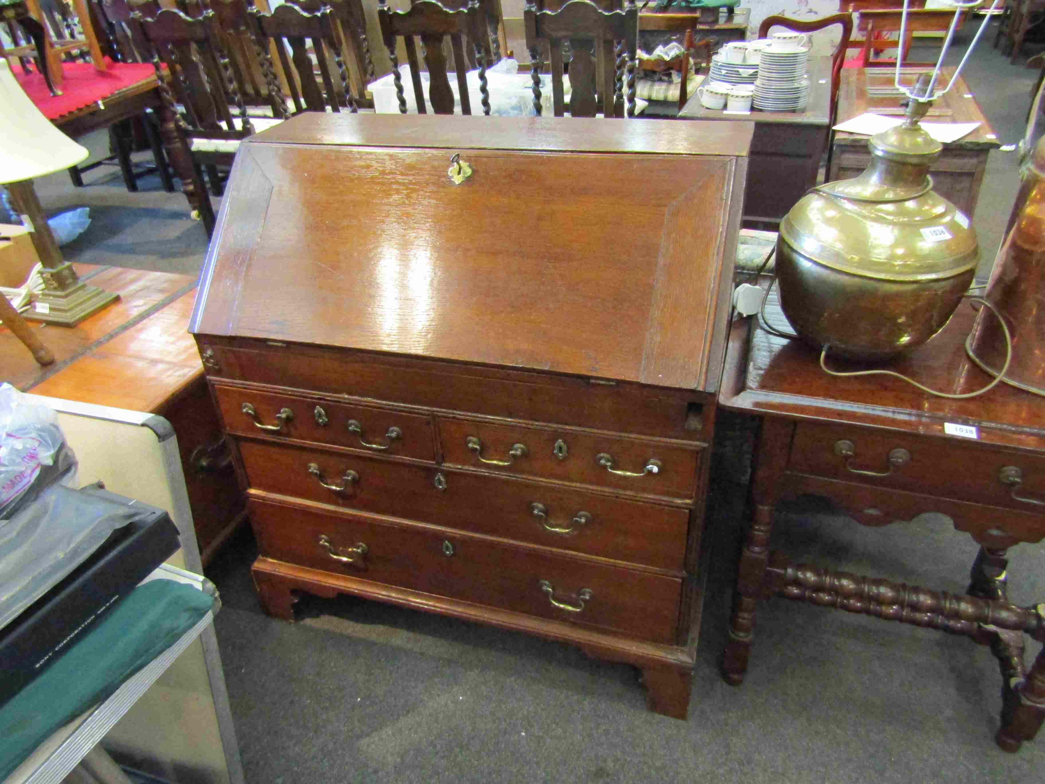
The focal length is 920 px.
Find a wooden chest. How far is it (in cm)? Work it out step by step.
Position in the image: (480, 369)
Opposite edges: (300, 118), (689, 695)
Size in pixels = √((689 - 300)² + (695 - 118)²) = 696 px
Actual size ≈ 123.3 cm
Distance from the camera = focal length · actual size / size in pixels = 920 · 123.3 / 696 = 163.0 cm
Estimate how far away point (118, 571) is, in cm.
125.7
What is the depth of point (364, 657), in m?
2.04
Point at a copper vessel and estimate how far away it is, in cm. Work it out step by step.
Position in the image: (877, 252)
Opposite edges: (833, 352), (927, 93)
Size in pixels = √((927 - 833)² + (352 - 93)²) = 276 px
Actual size ≈ 41.6 cm
Distance from the camera = focal length · actual size / size in pixels = 920 · 41.6 / 276 = 138.7 cm
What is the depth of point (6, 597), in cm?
116.9
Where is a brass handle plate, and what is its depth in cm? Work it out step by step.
Position in the image: (851, 454)
Opposite edges: (835, 453), (908, 462)
Size in pixels = √((908 - 835)² + (462 - 453)²) = 74 px
Actual size ≈ 11.7 cm
Distance from the camera = focal length · actual size / size in pixels = 920 · 11.7 / 74 = 145.5 cm
